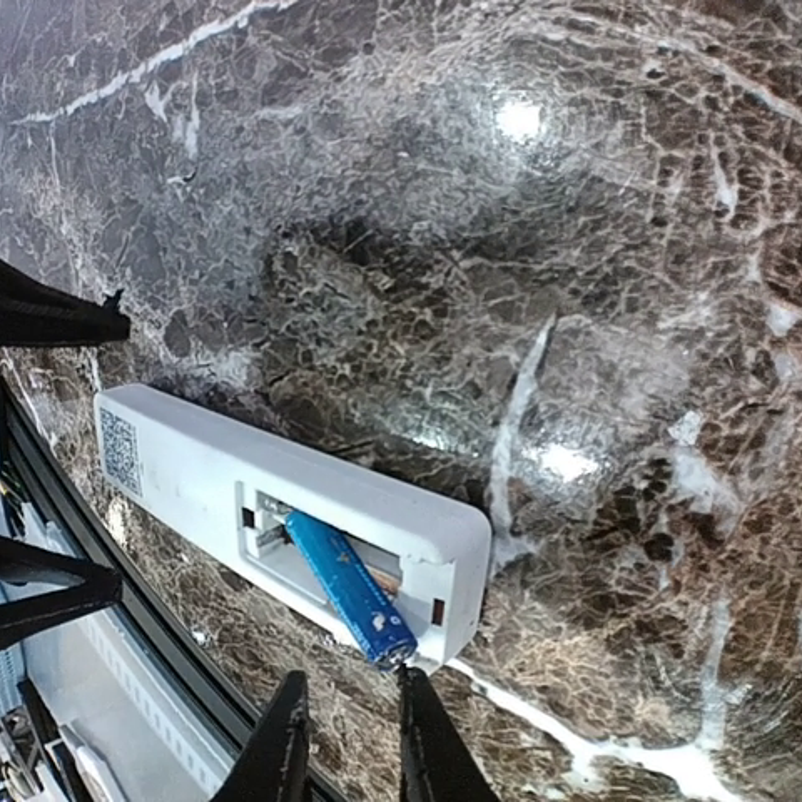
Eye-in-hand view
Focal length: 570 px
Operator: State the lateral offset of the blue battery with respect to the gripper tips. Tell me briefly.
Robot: 0.004 m right, more or less.
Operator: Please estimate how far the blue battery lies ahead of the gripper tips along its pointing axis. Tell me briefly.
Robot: 0.016 m from the fingertips.
